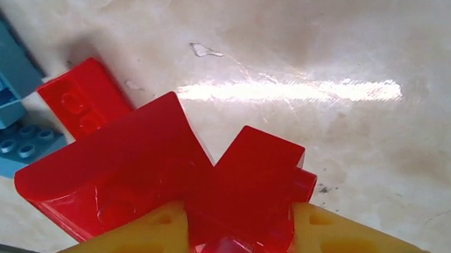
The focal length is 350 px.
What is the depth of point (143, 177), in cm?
8.1
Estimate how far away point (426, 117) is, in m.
0.152
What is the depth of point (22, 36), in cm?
20.2
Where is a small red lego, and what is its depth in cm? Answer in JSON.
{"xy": [84, 96], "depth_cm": 17.9}
